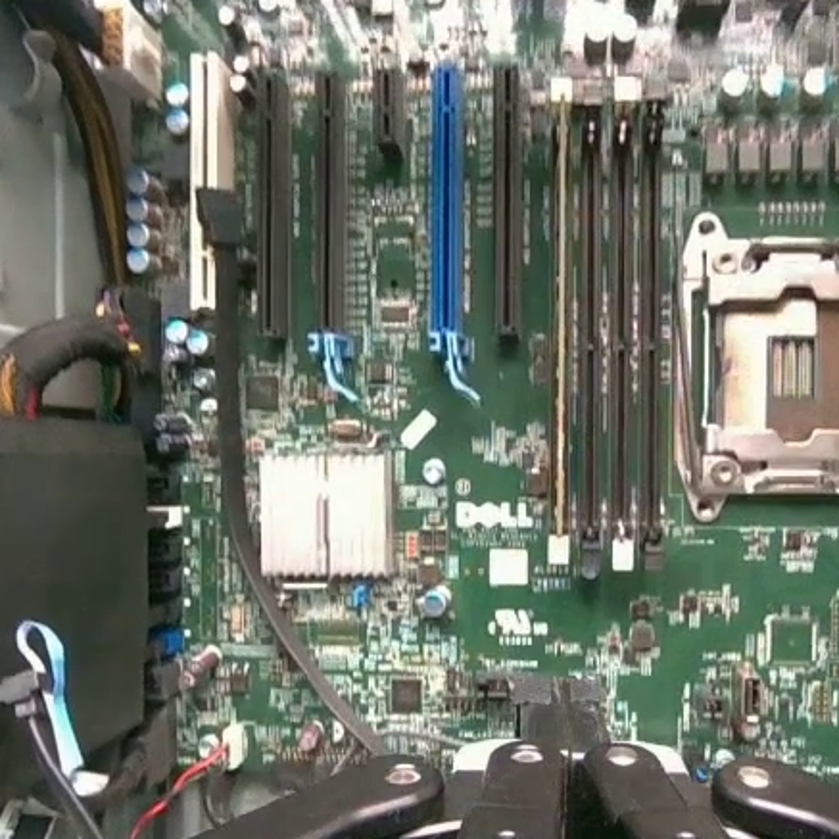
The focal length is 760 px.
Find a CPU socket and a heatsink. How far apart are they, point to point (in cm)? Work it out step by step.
CPU socket: pixel (790, 331), depth ≈ 25.4 cm
Heatsink: pixel (325, 500), depth ≈ 26.1 cm
Difference across the image ≈ 16.8 cm
Depth difference = 26.1 - 25.4 = 0.7 cm
Total distance = sqrt(difference across the image^2 + depth difference^2) = sqrt(16.8^2 + 0.7^2) = 16.8 cm
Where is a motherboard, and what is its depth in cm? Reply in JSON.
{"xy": [628, 411], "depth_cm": 25.9}
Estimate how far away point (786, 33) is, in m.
0.255
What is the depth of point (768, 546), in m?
0.259
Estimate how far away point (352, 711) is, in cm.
26.8
